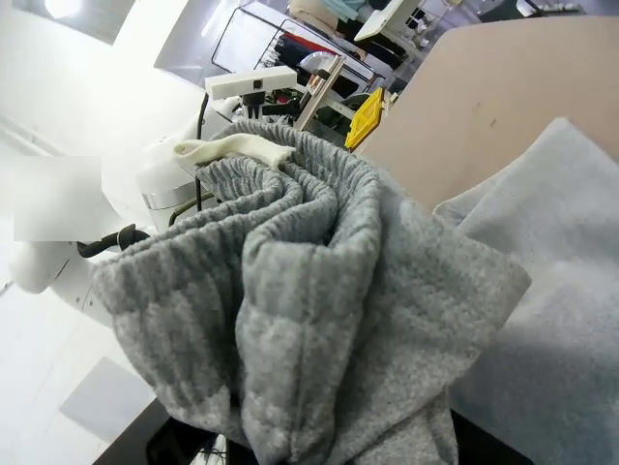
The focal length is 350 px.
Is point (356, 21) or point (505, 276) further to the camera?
point (356, 21)

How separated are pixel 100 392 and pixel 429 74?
114.4 cm

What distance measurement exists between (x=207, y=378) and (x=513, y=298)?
9.5 cm

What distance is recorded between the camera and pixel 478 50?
0.448m

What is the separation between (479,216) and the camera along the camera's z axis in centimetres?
31.2

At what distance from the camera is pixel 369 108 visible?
1729 mm

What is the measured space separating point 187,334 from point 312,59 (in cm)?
236.5

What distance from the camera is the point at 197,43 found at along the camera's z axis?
4317mm

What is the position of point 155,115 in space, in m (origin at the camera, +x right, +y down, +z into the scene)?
(-1.786, -1.470, 3.611)

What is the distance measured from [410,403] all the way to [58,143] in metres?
4.903

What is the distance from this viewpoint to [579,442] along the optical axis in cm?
13.2

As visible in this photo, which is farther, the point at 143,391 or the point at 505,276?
the point at 143,391

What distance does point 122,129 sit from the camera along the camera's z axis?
3.610 metres

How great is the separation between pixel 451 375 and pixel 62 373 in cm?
330.9

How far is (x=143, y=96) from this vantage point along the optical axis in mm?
3485

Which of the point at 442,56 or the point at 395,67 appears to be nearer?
the point at 442,56

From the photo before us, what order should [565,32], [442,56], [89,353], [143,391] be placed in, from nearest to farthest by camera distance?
[565,32] → [442,56] → [143,391] → [89,353]

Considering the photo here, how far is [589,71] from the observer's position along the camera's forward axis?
0.229 m

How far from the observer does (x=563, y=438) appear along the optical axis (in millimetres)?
143

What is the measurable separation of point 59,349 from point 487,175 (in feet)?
11.172

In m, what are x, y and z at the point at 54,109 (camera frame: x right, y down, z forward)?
(-3.148, -1.641, 3.291)

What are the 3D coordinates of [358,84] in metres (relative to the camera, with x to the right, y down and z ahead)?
(0.623, -2.012, 4.133)

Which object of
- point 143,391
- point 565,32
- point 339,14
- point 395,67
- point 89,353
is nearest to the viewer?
point 565,32
